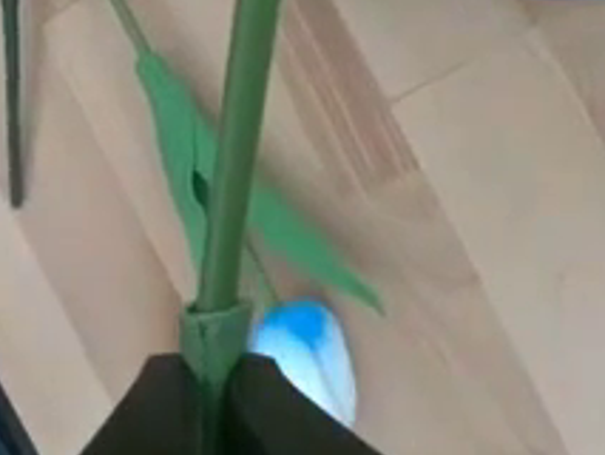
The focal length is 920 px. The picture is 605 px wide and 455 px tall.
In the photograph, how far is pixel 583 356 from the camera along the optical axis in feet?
0.939

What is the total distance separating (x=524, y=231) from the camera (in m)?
0.281

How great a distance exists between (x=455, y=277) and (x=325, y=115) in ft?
0.206

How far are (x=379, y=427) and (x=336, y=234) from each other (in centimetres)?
6.6

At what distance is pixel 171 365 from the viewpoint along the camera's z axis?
10.0 centimetres

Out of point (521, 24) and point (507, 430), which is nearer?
point (521, 24)

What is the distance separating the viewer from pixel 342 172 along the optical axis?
0.291 metres

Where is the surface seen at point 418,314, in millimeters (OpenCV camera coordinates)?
(34, 27, 296)

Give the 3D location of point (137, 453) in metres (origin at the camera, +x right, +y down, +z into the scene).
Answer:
(-0.014, 0.019, 0.076)

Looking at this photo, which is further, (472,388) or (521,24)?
(472,388)

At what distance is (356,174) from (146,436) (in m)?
0.215

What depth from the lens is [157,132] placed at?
29.3 centimetres

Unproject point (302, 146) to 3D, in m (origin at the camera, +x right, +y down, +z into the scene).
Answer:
(-0.001, -0.025, 0.291)

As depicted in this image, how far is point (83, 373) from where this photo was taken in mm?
337

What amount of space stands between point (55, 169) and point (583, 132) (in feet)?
0.557

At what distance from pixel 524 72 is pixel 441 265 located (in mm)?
61

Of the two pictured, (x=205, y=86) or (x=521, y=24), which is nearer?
(x=521, y=24)

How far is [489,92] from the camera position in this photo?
27.4cm

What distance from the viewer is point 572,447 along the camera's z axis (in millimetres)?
295

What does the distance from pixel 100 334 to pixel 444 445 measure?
12.4cm

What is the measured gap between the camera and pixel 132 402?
3.43 inches
